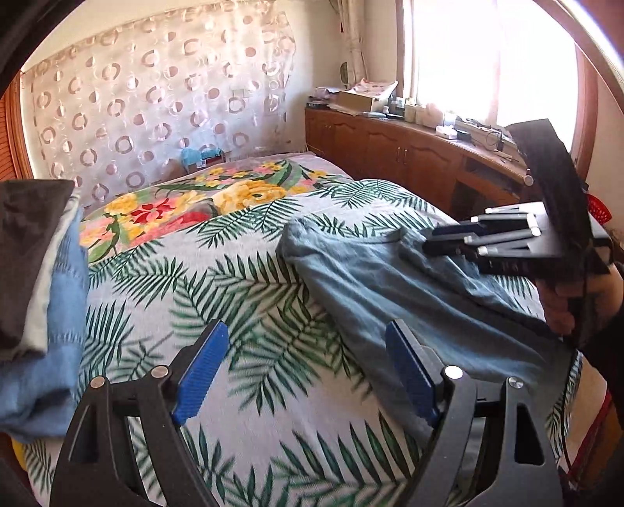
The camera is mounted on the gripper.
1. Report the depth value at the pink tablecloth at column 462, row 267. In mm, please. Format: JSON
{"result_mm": null}
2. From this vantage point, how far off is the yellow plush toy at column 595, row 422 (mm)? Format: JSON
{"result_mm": null}
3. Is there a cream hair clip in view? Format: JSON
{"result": false}
